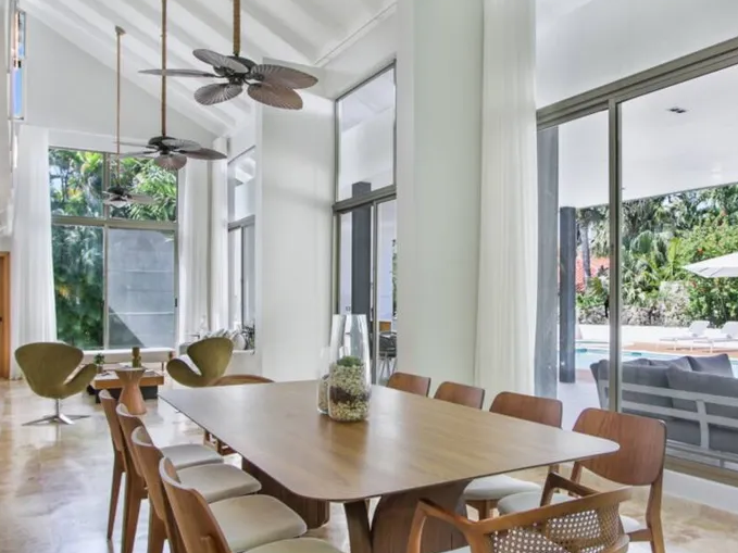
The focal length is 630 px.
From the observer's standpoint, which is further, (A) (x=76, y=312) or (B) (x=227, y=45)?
(A) (x=76, y=312)

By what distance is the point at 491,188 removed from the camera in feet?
14.1

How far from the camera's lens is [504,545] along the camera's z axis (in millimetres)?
1339

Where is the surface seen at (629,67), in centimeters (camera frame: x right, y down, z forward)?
(161, -128, 378)

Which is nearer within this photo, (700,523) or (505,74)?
(700,523)

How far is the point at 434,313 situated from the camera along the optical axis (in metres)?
4.39

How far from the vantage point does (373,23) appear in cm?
599

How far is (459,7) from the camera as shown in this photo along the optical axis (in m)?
4.53

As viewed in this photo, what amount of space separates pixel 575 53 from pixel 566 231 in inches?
47.0

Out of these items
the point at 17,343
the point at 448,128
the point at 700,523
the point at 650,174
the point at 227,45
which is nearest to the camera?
the point at 700,523

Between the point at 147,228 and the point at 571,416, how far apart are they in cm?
824

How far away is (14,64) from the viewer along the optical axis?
3709mm

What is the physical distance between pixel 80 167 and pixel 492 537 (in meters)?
10.4

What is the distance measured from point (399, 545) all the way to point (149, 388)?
6.58 meters

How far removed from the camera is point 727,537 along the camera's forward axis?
9.33ft

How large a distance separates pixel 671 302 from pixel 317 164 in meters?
4.47

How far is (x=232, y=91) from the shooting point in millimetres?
3969

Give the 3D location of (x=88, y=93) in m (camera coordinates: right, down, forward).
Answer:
(-4.12, -2.70, 9.88)

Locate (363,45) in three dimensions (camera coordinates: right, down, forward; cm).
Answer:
(-3, -224, 621)

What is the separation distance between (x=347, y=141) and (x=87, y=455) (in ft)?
13.2

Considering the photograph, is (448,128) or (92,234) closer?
(448,128)

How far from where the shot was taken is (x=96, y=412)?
6.56 meters

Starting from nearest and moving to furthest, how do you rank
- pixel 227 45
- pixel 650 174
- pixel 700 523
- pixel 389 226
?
pixel 700 523 < pixel 650 174 < pixel 389 226 < pixel 227 45
